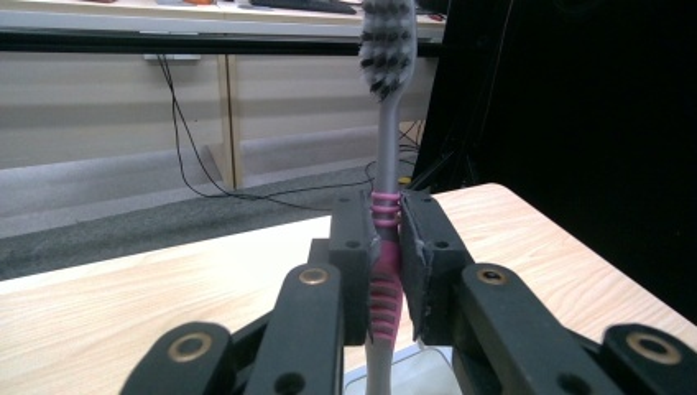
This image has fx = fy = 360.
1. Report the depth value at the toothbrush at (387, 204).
about 0.100 metres
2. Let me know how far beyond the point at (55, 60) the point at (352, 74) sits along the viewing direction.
about 0.522 metres
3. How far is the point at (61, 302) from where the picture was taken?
about 0.351 metres
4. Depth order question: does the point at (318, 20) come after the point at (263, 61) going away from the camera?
no
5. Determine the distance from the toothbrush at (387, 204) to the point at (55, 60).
about 1.358 metres
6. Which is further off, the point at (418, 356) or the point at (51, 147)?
the point at (51, 147)
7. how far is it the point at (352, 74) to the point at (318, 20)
about 0.521 metres
